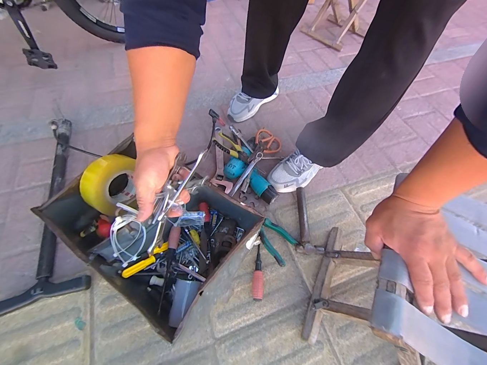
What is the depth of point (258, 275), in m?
0.526
